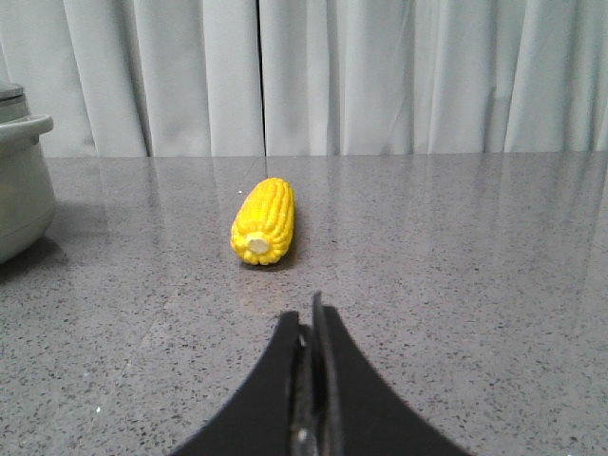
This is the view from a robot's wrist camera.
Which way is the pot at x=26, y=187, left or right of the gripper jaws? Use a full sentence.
For alignment with the pot at x=26, y=187, the direction of travel is left.
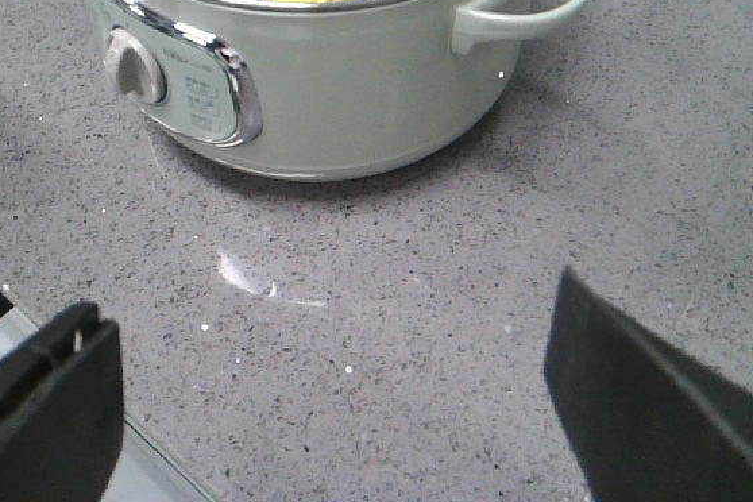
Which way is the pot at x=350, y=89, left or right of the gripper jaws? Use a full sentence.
For alignment with the pot at x=350, y=89, the direction of travel is right.
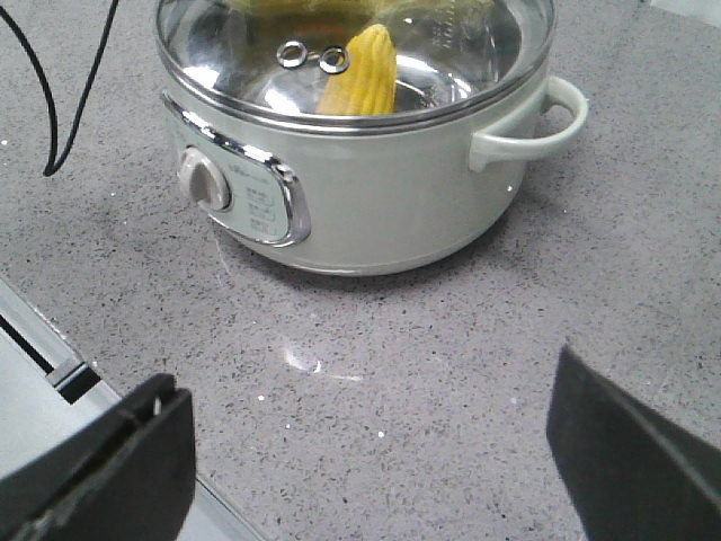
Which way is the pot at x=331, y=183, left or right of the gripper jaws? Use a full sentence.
For alignment with the pot at x=331, y=183, the direction of travel is left.
